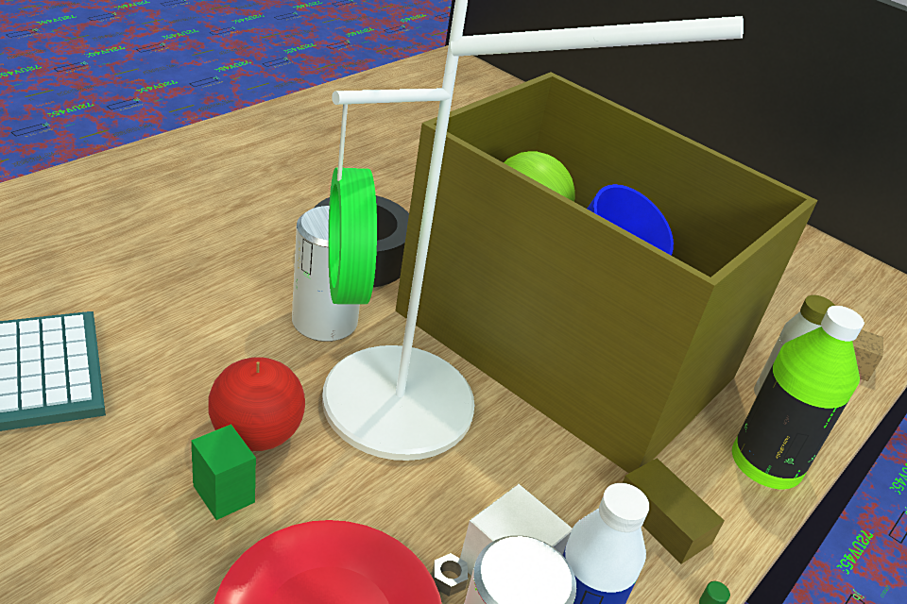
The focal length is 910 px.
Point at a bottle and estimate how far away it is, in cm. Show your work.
Location: (608, 546)
Endpoints: (568, 541), (644, 546)
Apparent size = √((644 - 568)² + (546 - 541)²) = 76 px
True size ≈ 5.0 cm
Depth = focal length · true size / apparent size = 910 · 5.0 / 76 = 59.9 cm
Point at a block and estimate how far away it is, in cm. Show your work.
Location: (675, 511)
Endpoints: (632, 472), (707, 547)
Apparent size = √((707 - 632)² + (547 - 472)²) = 106 px
True size ≈ 8.5 cm
Depth = focal length · true size / apparent size = 910 · 8.5 / 106 = 73.0 cm
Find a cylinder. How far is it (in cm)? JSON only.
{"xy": [715, 594], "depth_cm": 70.4}
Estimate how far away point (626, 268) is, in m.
0.727
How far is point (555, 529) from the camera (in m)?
0.684
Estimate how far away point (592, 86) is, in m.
1.363
